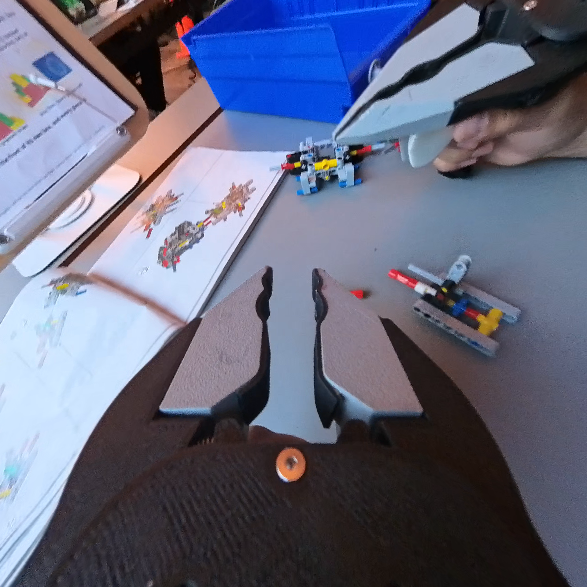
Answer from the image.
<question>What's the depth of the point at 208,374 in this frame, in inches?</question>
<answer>2.9 in</answer>
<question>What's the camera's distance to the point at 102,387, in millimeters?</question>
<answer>217 mm</answer>
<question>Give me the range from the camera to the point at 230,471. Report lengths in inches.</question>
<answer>1.9 in</answer>
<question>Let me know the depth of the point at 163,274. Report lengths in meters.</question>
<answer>0.277 m</answer>
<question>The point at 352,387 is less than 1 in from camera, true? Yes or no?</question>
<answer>no</answer>
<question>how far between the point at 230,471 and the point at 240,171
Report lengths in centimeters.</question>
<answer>35.7 cm</answer>
